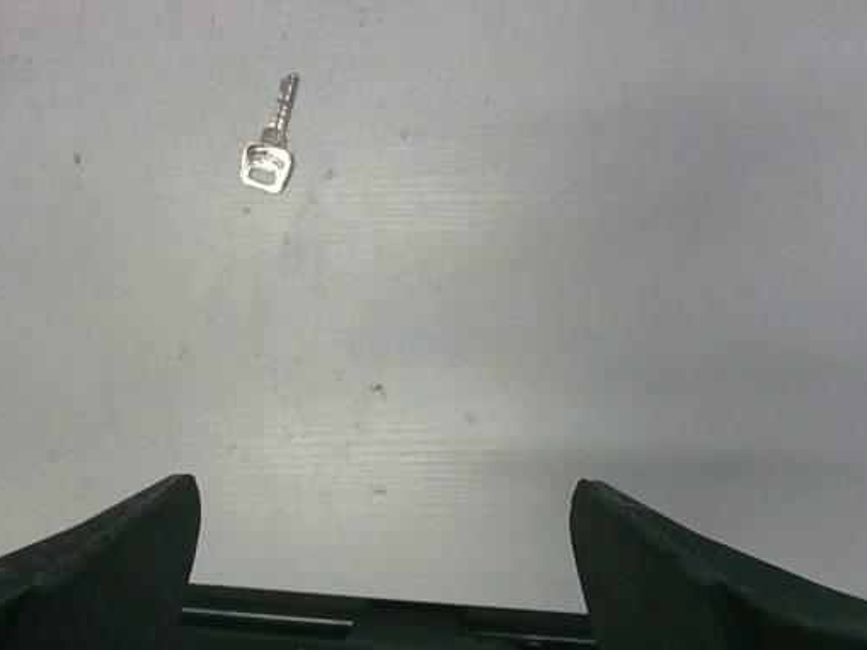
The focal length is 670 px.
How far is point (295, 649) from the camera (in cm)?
35.2
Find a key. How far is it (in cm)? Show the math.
Position in the image: (266, 160)
Opposite edges: (258, 188), (296, 75)
Size in the image = √((296 - 258)² + (188 - 75)²) = 119 px
True size ≈ 5.3 cm
Distance = focal length × true size / size in the image = 670 × 5.3 / 119 = 29.8 cm
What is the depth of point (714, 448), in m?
0.294
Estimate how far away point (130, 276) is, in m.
0.337
